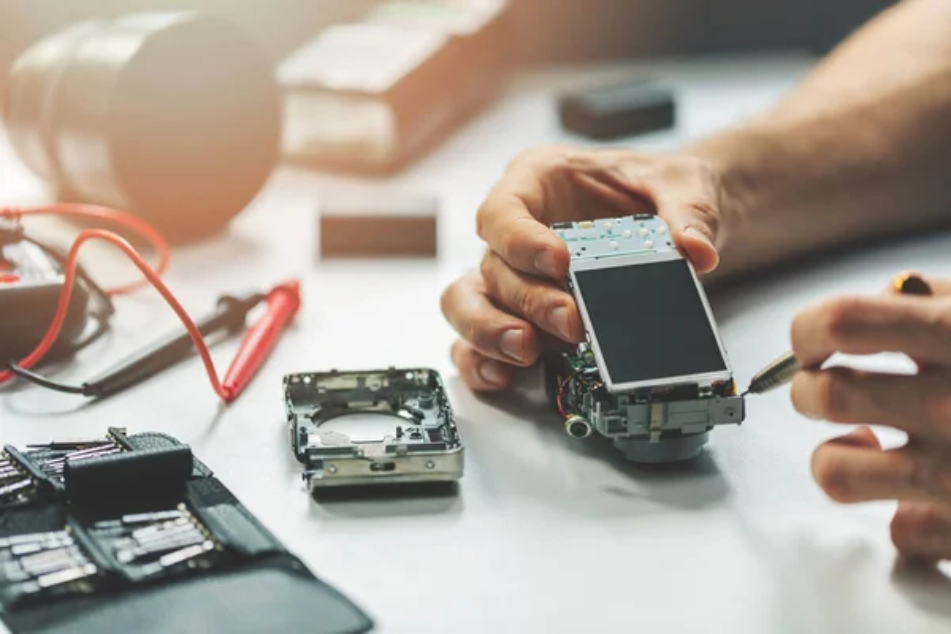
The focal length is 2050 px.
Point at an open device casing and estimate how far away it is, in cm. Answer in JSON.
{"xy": [385, 455], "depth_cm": 74.5}
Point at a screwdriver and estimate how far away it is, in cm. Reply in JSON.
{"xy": [793, 363], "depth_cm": 73.7}
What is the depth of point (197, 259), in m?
1.004
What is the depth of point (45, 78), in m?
1.009
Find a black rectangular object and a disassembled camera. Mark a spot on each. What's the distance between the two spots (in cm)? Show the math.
Black rectangular object: pixel (650, 322), depth: about 75.2 cm
Disassembled camera: pixel (641, 343), depth: about 74.5 cm
Gap across the image: about 0.9 cm
Depth gap = 75.2 - 74.5 = 0.7 cm
Distance = sqrt(gap across the image^2 + depth gap^2) = sqrt(0.9^2 + 0.7^2) = 1.1 cm
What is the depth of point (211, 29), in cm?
101.6
